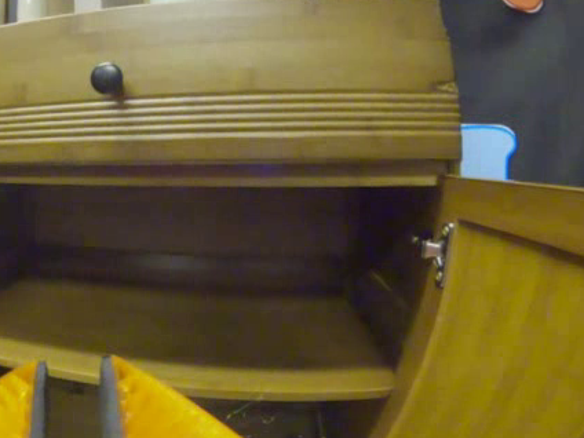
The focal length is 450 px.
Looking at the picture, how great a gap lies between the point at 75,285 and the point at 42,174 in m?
0.376

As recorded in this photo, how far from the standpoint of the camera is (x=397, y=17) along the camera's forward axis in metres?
0.278

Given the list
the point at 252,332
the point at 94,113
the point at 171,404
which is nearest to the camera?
the point at 171,404

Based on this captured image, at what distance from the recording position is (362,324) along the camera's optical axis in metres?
0.511

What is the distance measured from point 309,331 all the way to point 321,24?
35.8 centimetres

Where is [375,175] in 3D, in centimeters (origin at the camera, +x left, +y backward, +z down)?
(-5.9, -30.2, -3.1)

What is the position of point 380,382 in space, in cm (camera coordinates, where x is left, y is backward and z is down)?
(-9.3, -36.8, 15.5)

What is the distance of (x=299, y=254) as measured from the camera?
65.0 cm

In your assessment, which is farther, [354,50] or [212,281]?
[212,281]

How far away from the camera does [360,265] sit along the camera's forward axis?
0.589 meters

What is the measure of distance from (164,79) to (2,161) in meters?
0.141

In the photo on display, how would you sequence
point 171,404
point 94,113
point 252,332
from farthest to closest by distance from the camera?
point 252,332 → point 94,113 → point 171,404

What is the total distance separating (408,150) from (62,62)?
24.9 cm

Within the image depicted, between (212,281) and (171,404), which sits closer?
(171,404)

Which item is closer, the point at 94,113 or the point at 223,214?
the point at 94,113

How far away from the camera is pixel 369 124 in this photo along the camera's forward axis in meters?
0.287

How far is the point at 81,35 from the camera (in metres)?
0.259

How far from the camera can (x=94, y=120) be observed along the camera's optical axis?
0.270 metres

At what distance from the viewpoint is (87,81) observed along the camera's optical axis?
0.265 metres

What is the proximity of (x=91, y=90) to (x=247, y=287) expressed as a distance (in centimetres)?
44.7

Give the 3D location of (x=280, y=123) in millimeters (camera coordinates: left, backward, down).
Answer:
(5, -282, -68)

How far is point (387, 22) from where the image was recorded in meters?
0.278

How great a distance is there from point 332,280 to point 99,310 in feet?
1.079
